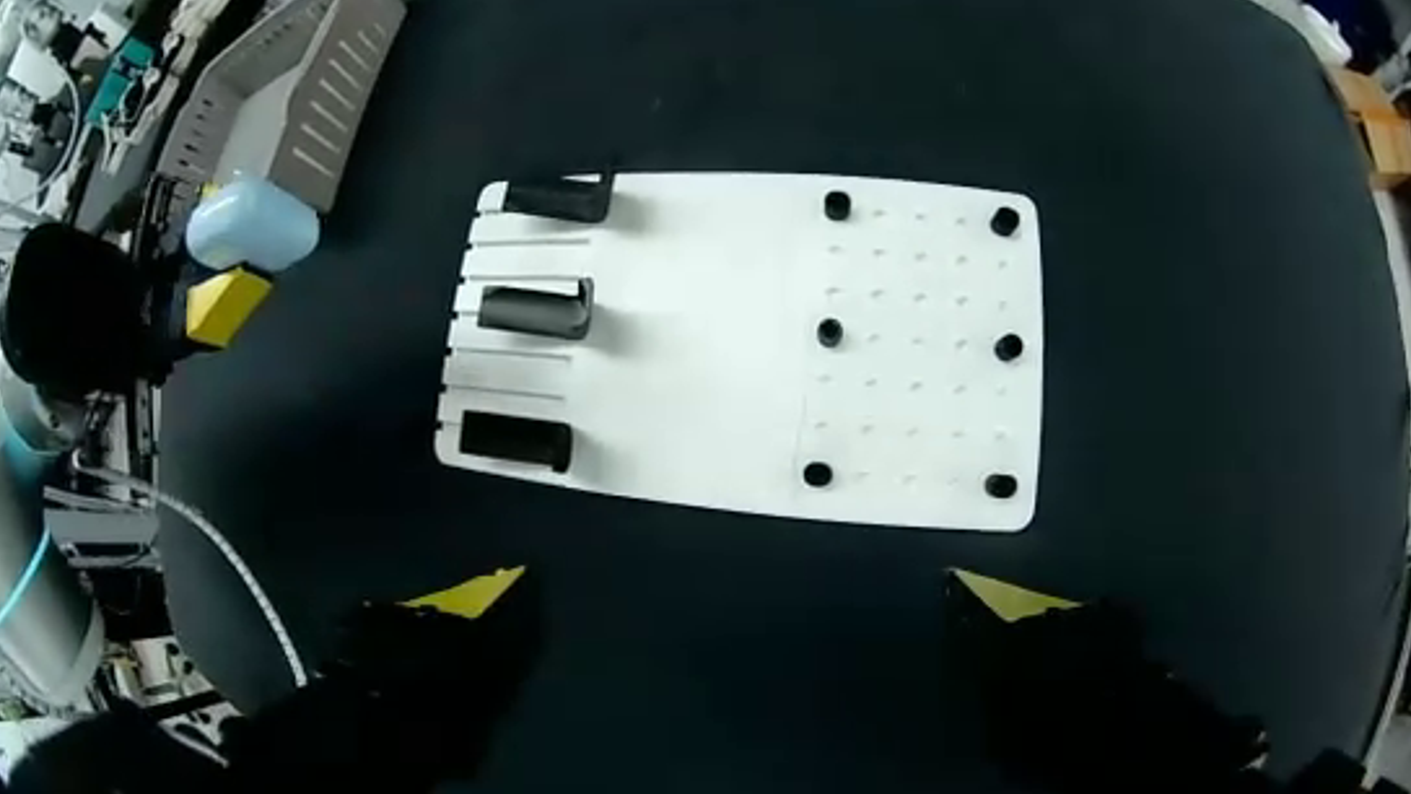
[request] Teleop here, how wide is the board so I can set the jaws?
[reply] 15.7 cm
[request] What's the spatial distance between the stands near (533, 310) and the board near (704, 364)?
[reply] I get 8.2 cm.
[request] Find the distance between the board and the camera.
[reply] I'd estimate 24.4 cm.
